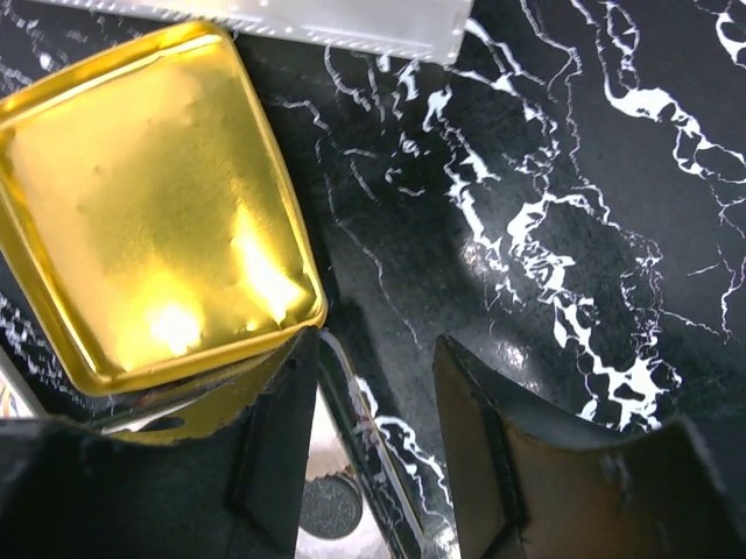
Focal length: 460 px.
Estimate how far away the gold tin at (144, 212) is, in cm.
25.5
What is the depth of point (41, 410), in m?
0.304
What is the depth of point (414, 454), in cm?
28.6
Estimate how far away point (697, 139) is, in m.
0.228
